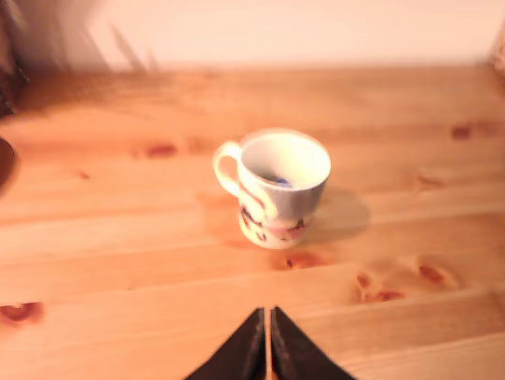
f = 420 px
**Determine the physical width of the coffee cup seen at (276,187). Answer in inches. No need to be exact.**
About 3 in.

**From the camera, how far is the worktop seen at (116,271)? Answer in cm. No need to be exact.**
About 37 cm.

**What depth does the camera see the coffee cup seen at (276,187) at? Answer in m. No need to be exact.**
About 0.34 m.

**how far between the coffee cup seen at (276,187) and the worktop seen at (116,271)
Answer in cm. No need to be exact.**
About 16 cm.

